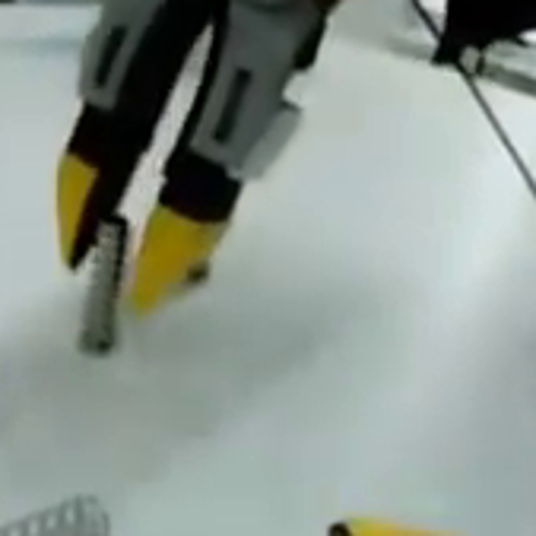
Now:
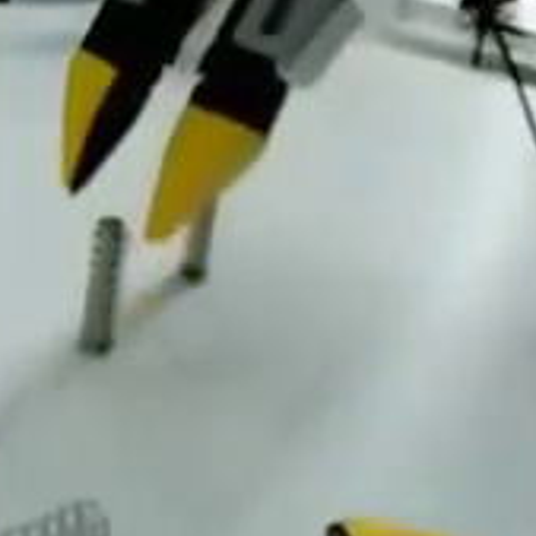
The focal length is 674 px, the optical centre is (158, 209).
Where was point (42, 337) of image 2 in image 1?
[45, 331]
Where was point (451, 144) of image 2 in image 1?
[453, 152]
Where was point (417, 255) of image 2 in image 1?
[417, 261]
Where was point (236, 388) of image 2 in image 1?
[237, 388]
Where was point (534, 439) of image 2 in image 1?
[532, 444]
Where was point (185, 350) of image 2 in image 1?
[186, 349]
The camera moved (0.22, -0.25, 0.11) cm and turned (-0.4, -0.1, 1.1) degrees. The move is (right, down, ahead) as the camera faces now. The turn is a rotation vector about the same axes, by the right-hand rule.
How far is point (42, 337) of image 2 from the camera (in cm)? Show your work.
Same point in image 1: (45, 331)
Lens distortion: small
Without the rotation = (45, 331) rotated by (0.4, 0.1, -1.1) degrees = (49, 328)
Shift in y = 328 - 337 = -9 px, too small to triangulate
Depth ≈ 28.8 cm
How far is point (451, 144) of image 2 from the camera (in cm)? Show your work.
Same point in image 1: (453, 152)
Lens distortion: too large to triangulate
Depth ≈ 78.6 cm
